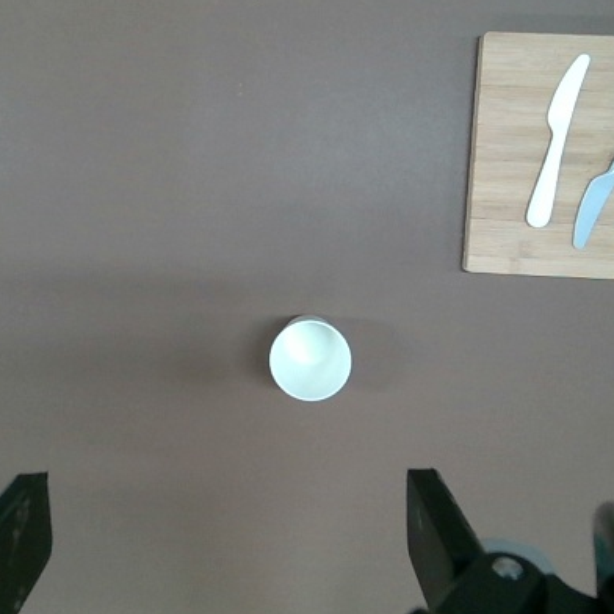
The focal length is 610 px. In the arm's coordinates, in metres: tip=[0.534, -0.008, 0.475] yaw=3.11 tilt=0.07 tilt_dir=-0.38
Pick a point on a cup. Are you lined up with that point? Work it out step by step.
Cup: pixel (312, 354)
Spot straight below the gripper: (284, 274)
Offset right in the image ≈ 0.028 m
Offset up in the image ≈ -0.067 m
Image right, in the arm's axes = (cos(yaw), sin(yaw)) = (cos(3.11), sin(3.11)) = (-1.000, 0.032)
Image up, in the arm's axes = (-sin(yaw), cos(yaw)) = (-0.032, -1.000)
Move = offset right × image right + offset up × image up = 0.028 × (-1.000, 0.032) + (-0.067) × (-0.032, -1.000) = (-0.026, 0.068) m
Goal = tip + move = (0.534, -0.008) + (-0.026, 0.068) = (0.508, 0.060) m
Length of the move = √((-0.026)² + 0.068²) = 0.073 m
Lined up (within 0.02 m)? 0.073 ≥ 0.02, so no
